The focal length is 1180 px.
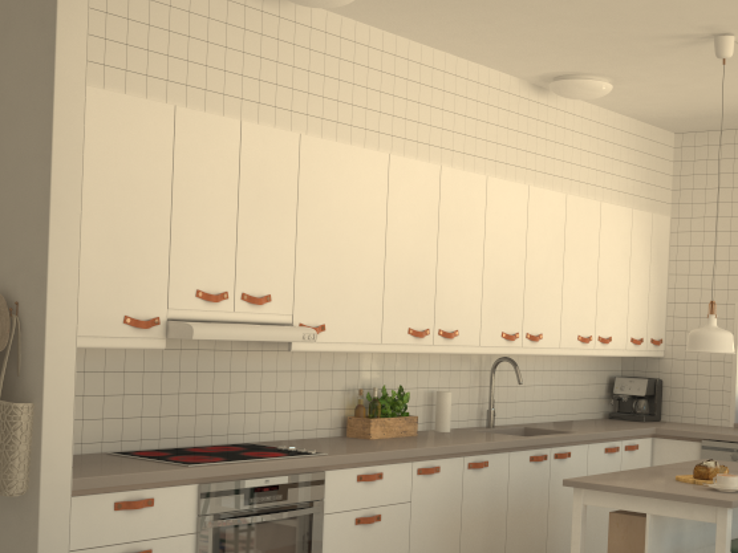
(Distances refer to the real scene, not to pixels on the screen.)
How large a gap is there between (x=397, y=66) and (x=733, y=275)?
3066 millimetres

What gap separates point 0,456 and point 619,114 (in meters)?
4.67

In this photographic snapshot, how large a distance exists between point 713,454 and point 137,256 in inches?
157

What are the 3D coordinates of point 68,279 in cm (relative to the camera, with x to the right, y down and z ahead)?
(-100, 1, 406)

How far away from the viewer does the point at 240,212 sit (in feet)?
16.4

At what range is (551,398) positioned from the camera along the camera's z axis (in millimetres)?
7420

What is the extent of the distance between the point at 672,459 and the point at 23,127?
462 centimetres

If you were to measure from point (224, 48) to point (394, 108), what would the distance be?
3.53 ft

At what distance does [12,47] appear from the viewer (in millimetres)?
4201

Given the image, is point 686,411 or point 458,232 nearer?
point 458,232

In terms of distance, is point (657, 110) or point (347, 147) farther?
point (657, 110)

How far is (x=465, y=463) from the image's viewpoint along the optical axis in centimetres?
581

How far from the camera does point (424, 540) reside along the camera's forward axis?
5567 millimetres

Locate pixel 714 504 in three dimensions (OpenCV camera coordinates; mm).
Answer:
(1377, 909, 4550)

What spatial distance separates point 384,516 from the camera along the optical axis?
5.35 m

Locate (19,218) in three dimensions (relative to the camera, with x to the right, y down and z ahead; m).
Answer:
(-1.17, -0.19, 4.13)

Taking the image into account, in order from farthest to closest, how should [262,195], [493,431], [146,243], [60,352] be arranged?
[493,431]
[262,195]
[146,243]
[60,352]

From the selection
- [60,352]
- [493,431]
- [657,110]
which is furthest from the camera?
[657,110]

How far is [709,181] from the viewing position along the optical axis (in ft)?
25.4

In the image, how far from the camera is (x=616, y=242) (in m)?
7.36

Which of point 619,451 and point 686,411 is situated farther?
point 686,411

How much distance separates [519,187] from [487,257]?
19.4 inches

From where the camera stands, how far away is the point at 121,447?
16.3 feet
